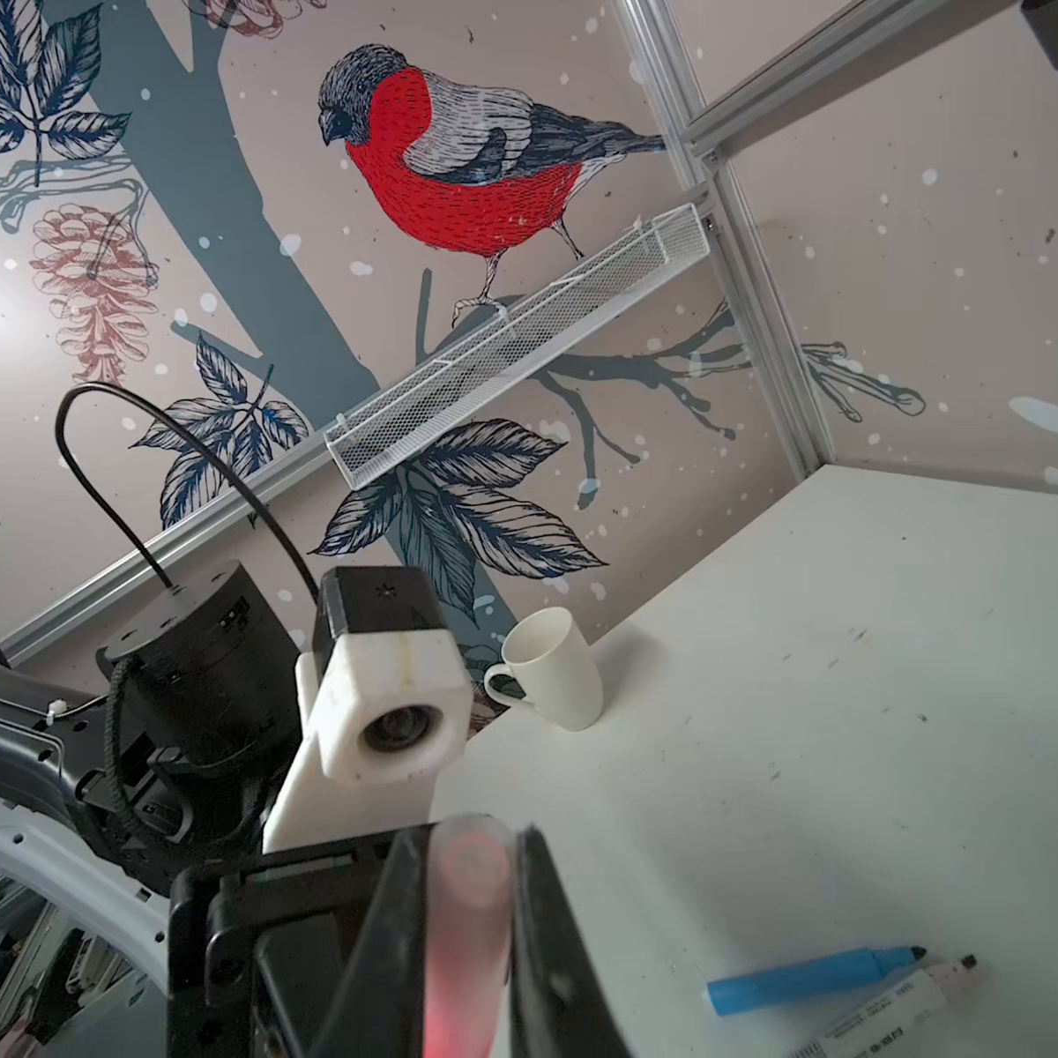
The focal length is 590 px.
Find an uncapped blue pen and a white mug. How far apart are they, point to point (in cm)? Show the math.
Uncapped blue pen: pixel (806, 979), depth ≈ 33.8 cm
White mug: pixel (555, 674), depth ≈ 58.4 cm
Gap across the image ≈ 14.8 cm
Depth gap = 58.4 − 33.8 = 24.6 cm
Straight-line distance = √(gap across the image² + depth gap²) = √(14.8² + 24.6²) = 28.7 cm
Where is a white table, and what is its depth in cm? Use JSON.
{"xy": [952, 689], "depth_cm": 44.0}
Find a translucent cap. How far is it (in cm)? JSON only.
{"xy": [466, 871], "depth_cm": 8.1}
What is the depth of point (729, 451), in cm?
80.6
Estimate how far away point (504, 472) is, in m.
0.735
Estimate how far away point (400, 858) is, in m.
0.086
